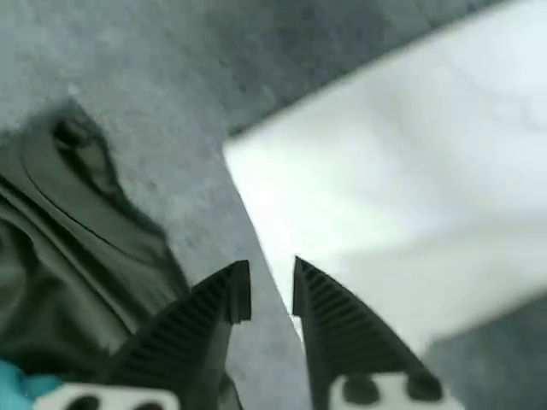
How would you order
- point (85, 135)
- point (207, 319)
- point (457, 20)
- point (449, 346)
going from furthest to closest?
point (449, 346), point (85, 135), point (457, 20), point (207, 319)

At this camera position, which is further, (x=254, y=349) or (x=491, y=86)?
(x=254, y=349)

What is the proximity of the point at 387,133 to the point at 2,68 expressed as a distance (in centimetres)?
19.7

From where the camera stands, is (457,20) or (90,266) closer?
(457,20)

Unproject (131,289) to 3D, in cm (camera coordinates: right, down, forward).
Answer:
(-7.6, 4.6, 21.0)

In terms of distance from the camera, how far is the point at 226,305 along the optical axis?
0.112 meters

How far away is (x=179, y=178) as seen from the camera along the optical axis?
204 millimetres

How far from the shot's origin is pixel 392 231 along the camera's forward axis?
0.657ft

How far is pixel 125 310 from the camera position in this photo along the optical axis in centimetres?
21.1

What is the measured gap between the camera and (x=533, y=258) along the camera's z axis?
0.197 m

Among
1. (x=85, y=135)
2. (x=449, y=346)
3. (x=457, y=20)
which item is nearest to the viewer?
(x=457, y=20)

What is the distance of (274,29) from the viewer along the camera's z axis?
18.0cm

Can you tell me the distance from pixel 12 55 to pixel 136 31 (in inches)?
2.62

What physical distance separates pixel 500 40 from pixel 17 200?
0.239 metres

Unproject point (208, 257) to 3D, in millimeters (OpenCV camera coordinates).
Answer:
(-35, 30, 215)

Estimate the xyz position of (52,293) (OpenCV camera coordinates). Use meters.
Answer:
(-0.120, 0.049, 0.212)

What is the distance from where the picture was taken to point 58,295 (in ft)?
0.698

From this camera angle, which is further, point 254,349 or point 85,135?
point 254,349

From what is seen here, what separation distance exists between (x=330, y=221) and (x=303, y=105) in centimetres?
6.1

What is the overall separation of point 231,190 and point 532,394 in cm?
20.8

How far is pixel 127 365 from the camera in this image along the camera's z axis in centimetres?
8.3

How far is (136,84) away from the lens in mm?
193

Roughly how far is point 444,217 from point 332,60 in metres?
0.096
